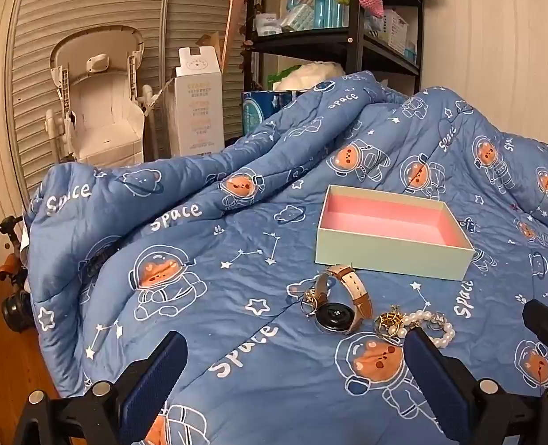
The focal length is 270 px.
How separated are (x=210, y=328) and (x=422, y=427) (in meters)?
0.193

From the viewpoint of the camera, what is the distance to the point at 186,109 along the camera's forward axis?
0.591 m

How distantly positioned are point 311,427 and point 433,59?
64.35 inches

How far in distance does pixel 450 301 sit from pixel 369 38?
858 mm

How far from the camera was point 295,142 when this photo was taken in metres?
0.466

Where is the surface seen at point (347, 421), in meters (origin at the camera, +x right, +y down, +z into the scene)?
(0.049, 0.136, 0.145)

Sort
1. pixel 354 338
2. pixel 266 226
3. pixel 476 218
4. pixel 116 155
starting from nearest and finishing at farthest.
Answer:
pixel 354 338 → pixel 266 226 → pixel 476 218 → pixel 116 155

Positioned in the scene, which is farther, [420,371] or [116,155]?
[116,155]

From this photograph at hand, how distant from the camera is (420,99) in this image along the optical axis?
47.3 centimetres

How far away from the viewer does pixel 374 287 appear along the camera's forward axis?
284mm

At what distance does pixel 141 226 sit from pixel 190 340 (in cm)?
19.6

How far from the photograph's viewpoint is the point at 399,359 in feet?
0.633

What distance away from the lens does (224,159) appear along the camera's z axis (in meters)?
0.446

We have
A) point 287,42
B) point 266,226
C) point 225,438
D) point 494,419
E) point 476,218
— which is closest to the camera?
point 494,419

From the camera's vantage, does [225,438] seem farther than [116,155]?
No

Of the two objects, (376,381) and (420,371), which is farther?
(376,381)

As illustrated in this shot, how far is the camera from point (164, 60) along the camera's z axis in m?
1.249

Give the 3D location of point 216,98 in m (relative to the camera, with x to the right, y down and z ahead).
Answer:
(-0.146, -0.307, 0.614)

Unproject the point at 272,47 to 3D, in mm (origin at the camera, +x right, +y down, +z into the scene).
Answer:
(-21, -673, 885)

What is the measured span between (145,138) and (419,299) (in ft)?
4.408

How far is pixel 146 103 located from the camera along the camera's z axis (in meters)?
1.152

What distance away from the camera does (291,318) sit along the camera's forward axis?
243 millimetres

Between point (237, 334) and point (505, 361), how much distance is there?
26.9 cm
